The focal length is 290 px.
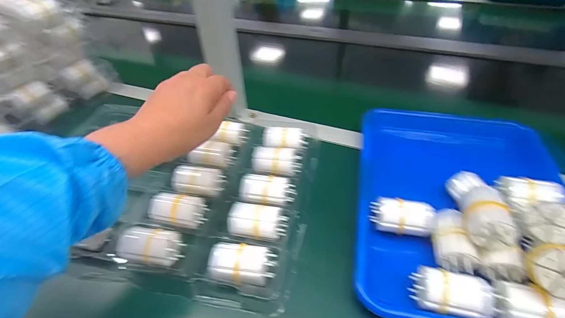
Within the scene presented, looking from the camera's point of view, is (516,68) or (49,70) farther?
(516,68)

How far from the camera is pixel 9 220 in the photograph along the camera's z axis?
0.656ft

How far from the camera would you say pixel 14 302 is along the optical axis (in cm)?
21.0

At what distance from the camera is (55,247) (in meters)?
0.22

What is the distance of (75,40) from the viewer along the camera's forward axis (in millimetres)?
549

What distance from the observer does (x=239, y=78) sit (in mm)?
520

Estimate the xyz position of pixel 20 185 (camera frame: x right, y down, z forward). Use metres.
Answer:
(-0.189, 0.019, 0.209)

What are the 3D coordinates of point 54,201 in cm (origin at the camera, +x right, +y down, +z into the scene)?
(-17.1, 3.2, 21.8)

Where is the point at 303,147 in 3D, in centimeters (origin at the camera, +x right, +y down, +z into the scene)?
(3.2, -1.8, 44.8)

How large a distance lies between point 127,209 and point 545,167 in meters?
0.54

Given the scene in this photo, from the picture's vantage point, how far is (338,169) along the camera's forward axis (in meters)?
0.48

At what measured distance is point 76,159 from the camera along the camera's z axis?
22.5cm

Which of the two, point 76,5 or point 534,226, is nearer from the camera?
point 534,226

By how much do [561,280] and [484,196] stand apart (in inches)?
3.76

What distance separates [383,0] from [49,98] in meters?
1.23

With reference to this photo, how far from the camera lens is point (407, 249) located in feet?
1.08

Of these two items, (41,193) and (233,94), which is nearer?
(41,193)

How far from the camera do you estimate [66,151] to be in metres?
0.22

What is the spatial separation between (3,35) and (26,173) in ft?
1.33

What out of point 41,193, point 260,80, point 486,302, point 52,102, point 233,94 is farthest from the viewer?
point 260,80

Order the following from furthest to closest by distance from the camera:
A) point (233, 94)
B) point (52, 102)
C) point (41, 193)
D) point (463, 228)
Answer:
point (52, 102) > point (233, 94) > point (463, 228) > point (41, 193)

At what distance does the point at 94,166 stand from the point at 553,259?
0.38 metres

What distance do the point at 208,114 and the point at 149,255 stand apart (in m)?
0.17
